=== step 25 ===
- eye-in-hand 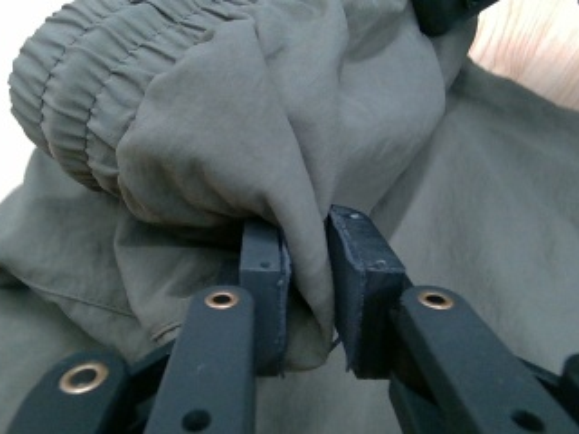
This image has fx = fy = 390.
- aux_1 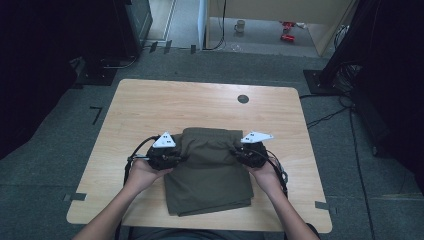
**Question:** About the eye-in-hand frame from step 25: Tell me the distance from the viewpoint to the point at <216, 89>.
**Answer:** 0.083m

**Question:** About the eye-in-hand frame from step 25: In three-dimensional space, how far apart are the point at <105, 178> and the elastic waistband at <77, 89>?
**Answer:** 0.022m

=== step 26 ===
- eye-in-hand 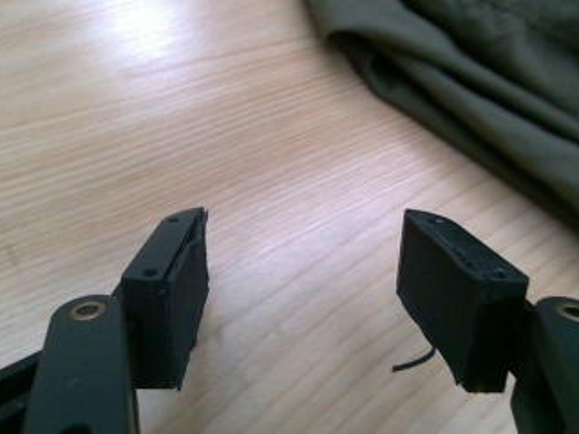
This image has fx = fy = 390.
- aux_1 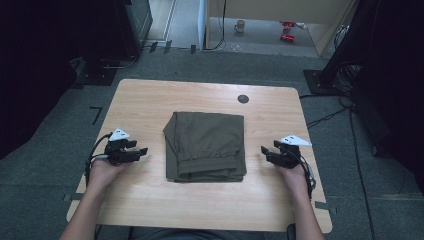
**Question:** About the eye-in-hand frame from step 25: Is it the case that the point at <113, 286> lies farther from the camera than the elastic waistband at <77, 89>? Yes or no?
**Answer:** yes

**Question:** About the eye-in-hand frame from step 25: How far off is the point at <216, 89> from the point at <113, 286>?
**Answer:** 0.066m

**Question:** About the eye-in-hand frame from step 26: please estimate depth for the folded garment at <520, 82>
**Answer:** 0.155m

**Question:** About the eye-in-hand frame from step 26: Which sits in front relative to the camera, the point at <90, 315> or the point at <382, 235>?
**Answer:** the point at <90, 315>

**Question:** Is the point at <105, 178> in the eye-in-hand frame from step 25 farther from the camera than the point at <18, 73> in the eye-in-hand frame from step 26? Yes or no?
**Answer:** no

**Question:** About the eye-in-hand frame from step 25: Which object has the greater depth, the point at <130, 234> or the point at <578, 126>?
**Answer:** the point at <578, 126>

